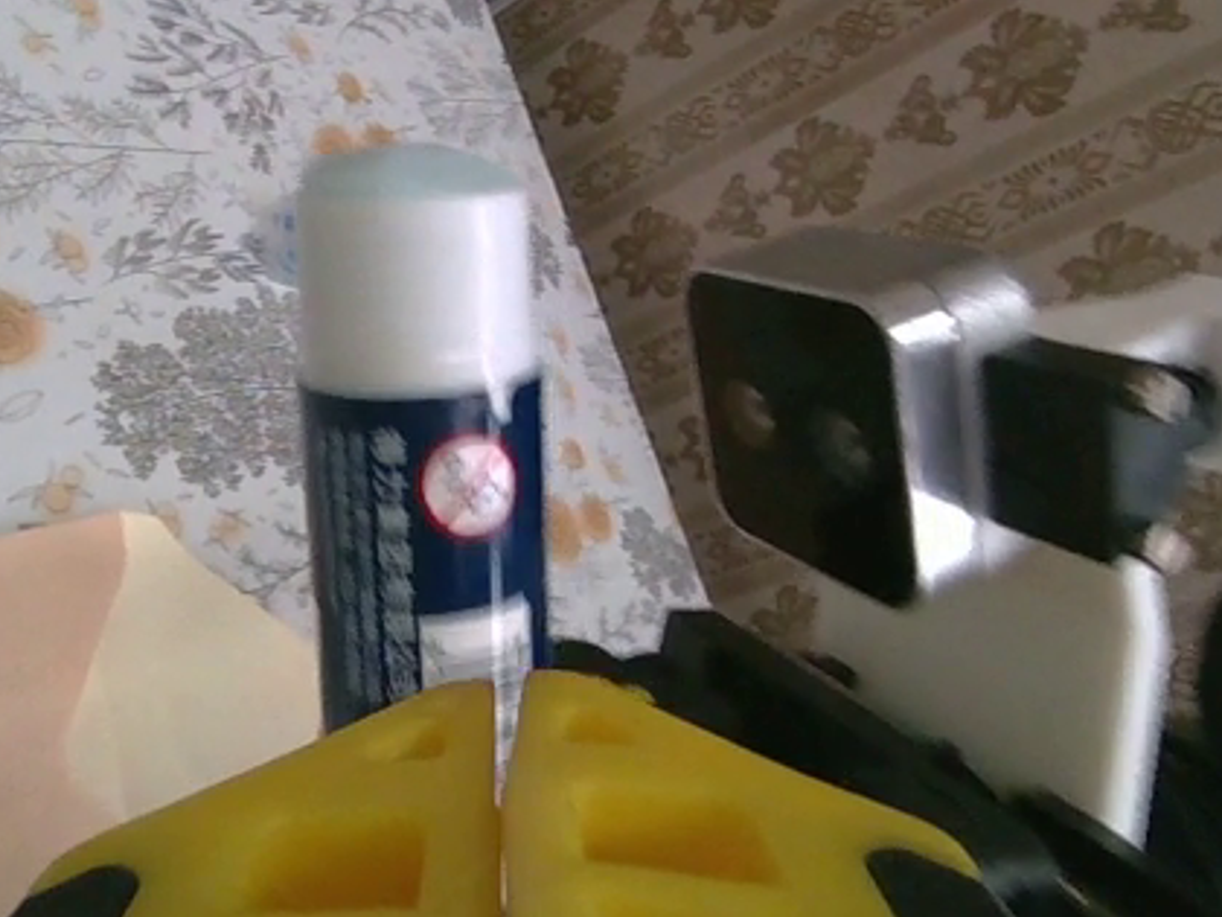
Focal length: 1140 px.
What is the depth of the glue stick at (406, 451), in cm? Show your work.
Real size: about 2.3 cm
Endpoints: (306, 455), (538, 448)
Apparent size = sqrt((538 - 306)^2 + (455 - 448)^2) = 232 px
Distance = focal length * real size / apparent size = 1140 * 2.3 / 232 = 11.3 cm
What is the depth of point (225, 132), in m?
0.561
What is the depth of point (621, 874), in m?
0.062
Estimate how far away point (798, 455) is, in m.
0.150
